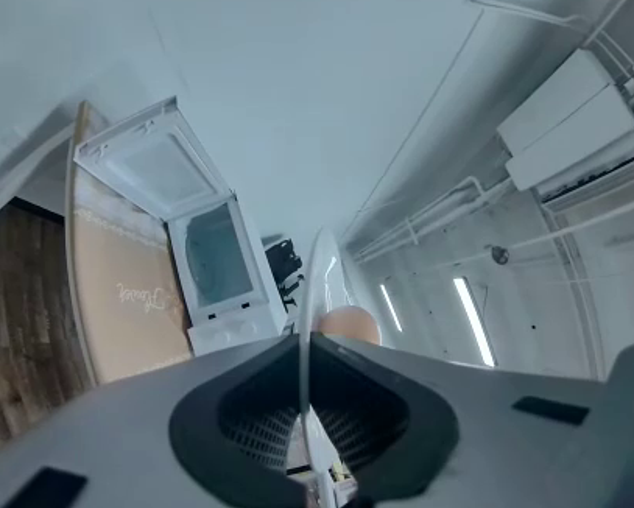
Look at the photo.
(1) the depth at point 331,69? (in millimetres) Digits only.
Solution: 689
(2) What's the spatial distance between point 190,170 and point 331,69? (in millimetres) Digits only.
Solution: 624
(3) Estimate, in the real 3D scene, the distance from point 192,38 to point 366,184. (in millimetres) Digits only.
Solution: 1832
